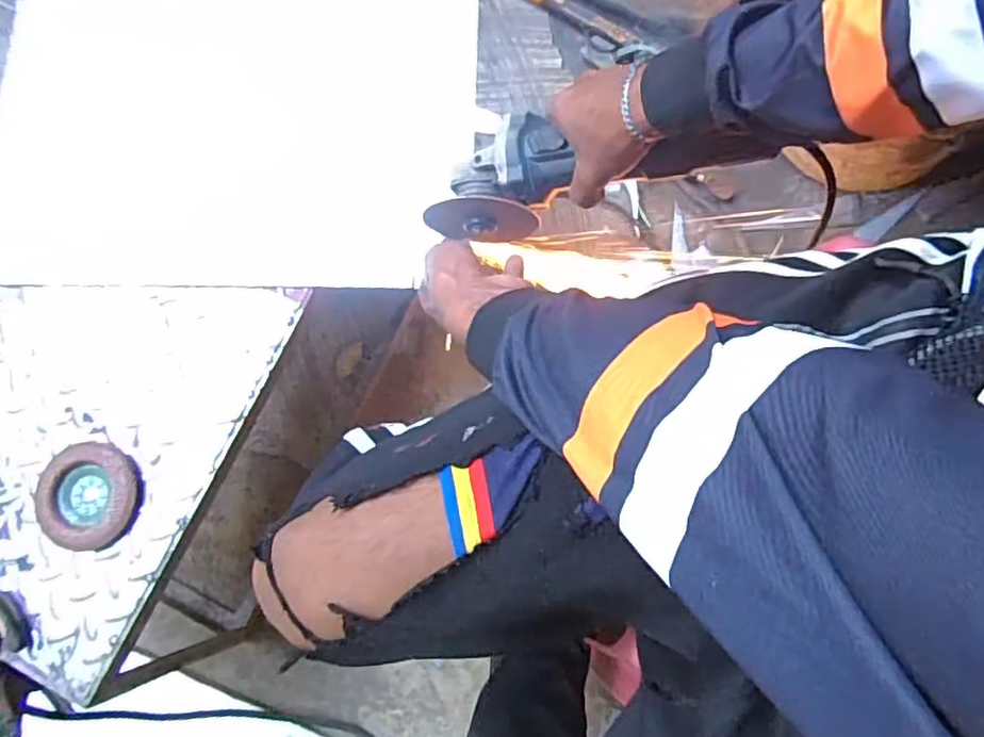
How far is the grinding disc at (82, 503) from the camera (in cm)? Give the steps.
Edges: (90, 441), (90, 551)
Physical size ≈ 9.7 cm
Size in the image = 551 - 441 = 110 px
Focal length ≈ 660 px
Distance = focal length · physical size / size in the image = 660 · 9.7 / 110 = 58.2 cm
